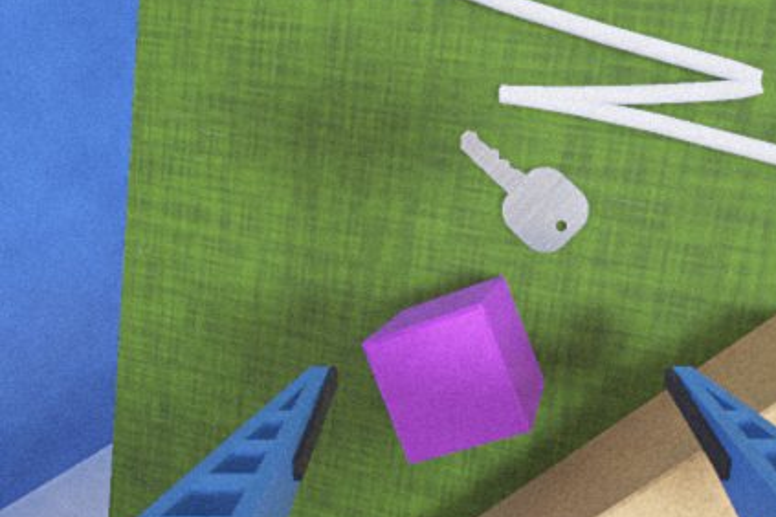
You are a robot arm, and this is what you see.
[request] Fingertips to the key @ [532, 198], what's the distance?
A. 73 millimeters B. 132 millimeters
[reply] A. 73 millimeters
[request] How long is a straight line from the fingertips to the cube @ [457, 371]?
A. 59 millimeters B. 113 millimeters C. 31 millimeters
[reply] C. 31 millimeters
[request] How far away does point [582, 395] sit from the point where this was shot?
A. 801 millimeters B. 414 millimeters C. 111 millimeters D. 214 millimeters
[reply] D. 214 millimeters
[request] In the picture from the camera on the wrist, what's the up/down difference between point [606, 136] and the gripper's direction line?
A. 51 millimeters up B. 51 millimeters down
[reply] A. 51 millimeters up
